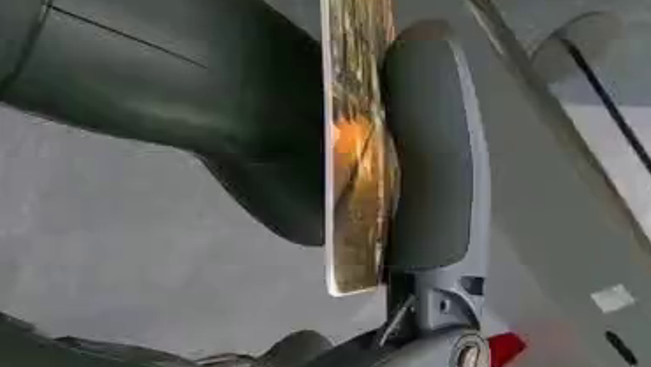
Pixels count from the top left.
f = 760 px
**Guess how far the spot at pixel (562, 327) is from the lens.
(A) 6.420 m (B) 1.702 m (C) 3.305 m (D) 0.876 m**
D

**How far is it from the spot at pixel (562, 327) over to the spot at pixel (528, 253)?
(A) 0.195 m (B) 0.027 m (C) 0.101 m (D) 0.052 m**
C

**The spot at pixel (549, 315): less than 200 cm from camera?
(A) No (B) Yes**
B

